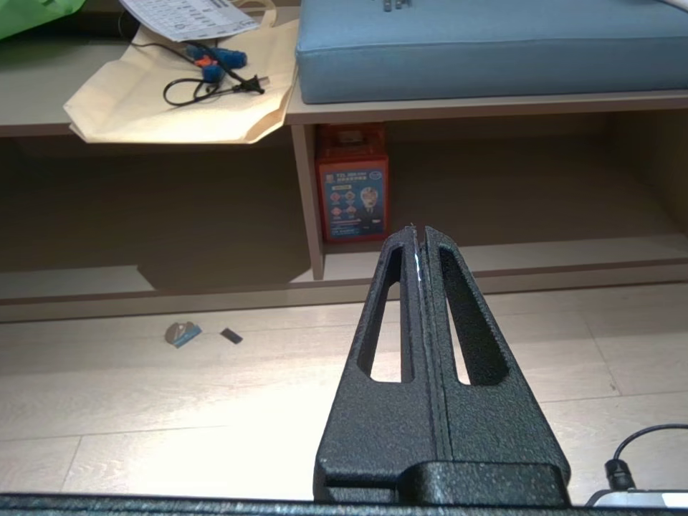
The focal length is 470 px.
Measured from the camera, the shoe shelf at <506, 214> is 40.2 inches away.
Seen from the camera, the surface at <404, 187> lies at a depth of 43.6 inches.
The distance between the camera and the surface at <216, 79> comes out to 28.7 inches.
The distance between the camera and the surface at <215, 112> comes out to 26.1 inches.
Measured from the camera, the farther of the surface at <26, 179> and the surface at <235, 89> is the surface at <26, 179>.
From the lens, the surface at <123, 486> is about 28.3 inches away.
